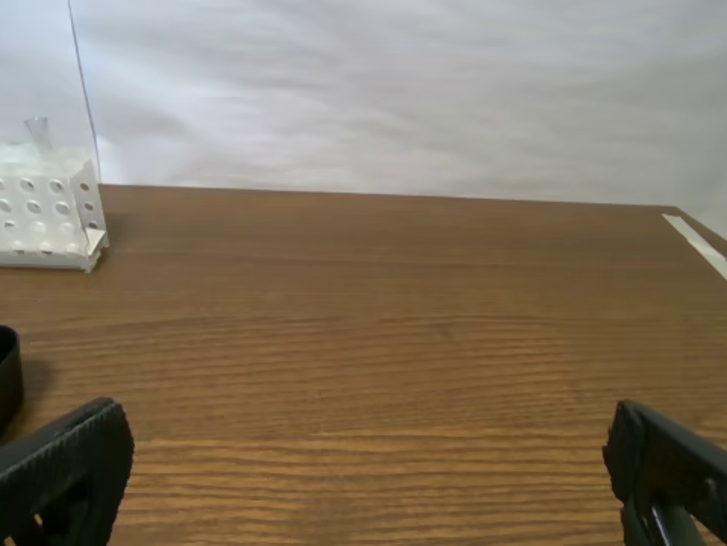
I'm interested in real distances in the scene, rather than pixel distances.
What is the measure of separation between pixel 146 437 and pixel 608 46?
61.2cm

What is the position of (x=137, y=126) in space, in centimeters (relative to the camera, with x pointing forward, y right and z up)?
(55.8, -25.4, 16.4)

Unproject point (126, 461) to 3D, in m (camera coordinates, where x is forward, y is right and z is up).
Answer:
(0.099, -0.048, -0.038)

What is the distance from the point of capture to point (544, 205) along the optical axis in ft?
2.207

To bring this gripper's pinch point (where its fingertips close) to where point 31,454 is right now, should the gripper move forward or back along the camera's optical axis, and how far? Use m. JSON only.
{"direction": "back", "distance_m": 0.023}

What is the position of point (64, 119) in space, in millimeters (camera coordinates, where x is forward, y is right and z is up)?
(544, -328, 169)

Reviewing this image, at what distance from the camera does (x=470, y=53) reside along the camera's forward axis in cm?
55.8

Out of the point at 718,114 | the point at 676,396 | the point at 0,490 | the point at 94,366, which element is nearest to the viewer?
the point at 0,490

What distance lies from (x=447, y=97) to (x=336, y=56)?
0.137m

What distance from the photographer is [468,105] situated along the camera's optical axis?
591mm

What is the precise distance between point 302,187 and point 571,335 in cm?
36.1

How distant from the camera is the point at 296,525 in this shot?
0.260 meters

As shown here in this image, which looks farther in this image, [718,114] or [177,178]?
[718,114]

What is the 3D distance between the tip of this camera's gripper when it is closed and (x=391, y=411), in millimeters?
244

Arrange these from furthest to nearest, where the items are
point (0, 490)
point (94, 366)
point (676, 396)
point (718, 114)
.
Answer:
point (718, 114) → point (676, 396) → point (94, 366) → point (0, 490)

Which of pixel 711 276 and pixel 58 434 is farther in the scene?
pixel 711 276

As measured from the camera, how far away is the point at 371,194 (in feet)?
2.103

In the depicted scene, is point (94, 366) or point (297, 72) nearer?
point (94, 366)

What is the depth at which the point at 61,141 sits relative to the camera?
556 millimetres

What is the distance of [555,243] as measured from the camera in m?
0.577

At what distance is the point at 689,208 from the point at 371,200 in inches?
18.65

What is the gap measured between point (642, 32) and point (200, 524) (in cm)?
65.2

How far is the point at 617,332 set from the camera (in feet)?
1.439

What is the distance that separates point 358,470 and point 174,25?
470 mm

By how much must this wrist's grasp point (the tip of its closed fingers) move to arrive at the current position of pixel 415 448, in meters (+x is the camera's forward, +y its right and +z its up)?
(0.211, 0.032, -0.079)

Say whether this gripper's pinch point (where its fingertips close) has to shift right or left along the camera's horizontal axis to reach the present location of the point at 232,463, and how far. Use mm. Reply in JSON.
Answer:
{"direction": "left", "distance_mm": 77}

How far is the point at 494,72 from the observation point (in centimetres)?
57.2
